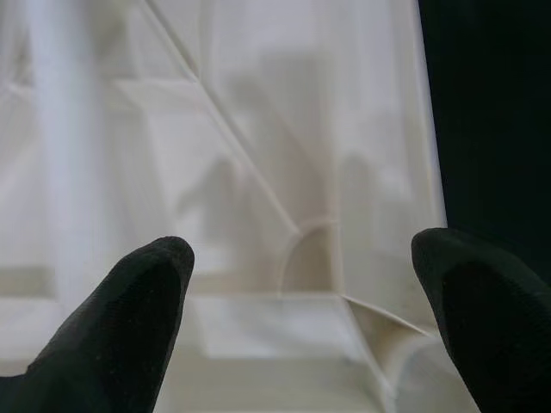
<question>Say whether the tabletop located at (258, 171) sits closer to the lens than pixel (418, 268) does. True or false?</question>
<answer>false</answer>
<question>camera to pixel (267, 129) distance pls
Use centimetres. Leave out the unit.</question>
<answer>22.7</answer>
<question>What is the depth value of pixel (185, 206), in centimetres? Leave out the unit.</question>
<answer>22.3</answer>
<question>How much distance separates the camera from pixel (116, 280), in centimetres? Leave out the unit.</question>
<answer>7.2</answer>
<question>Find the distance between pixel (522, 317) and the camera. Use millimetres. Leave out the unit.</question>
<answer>63</answer>
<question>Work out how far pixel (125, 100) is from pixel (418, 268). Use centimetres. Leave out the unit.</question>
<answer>21.3</answer>
